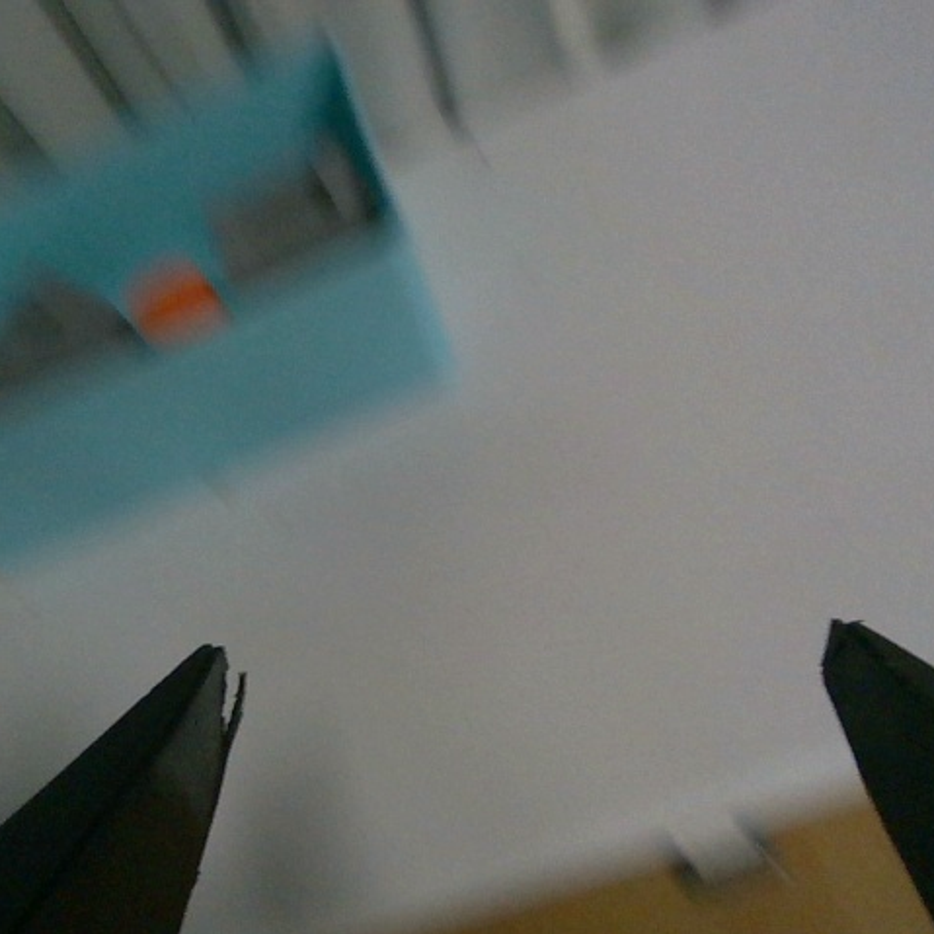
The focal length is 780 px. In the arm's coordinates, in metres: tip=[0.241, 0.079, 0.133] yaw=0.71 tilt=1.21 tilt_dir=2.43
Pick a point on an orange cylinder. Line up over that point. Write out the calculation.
Orange cylinder: at (176, 301)
Where the gripper would land: (682, 913)
Offset right in the image ≈ -0.197 m
Offset up in the image ≈ 0.277 m
Image right, in the arm's axes = (cos(yaw), sin(yaw)) = (cos(0.71), sin(0.71)) = (0.758, 0.652)
Image up, in the arm's axes = (-sin(yaw), cos(yaw)) = (-0.652, 0.758)
Move = offset right × image right + offset up × image up = -0.197 × (0.758, 0.652) + 0.277 × (-0.652, 0.758) = (-0.330, 0.082) m
Target = tip + move = (0.241, 0.079) + (-0.330, 0.082) = (-0.089, 0.161) m
Length of the move = √((-0.330)² + 0.082²) = 0.340 m
Lined up before the move (within 0.02 m)? 0.340 ≥ 0.02, so no
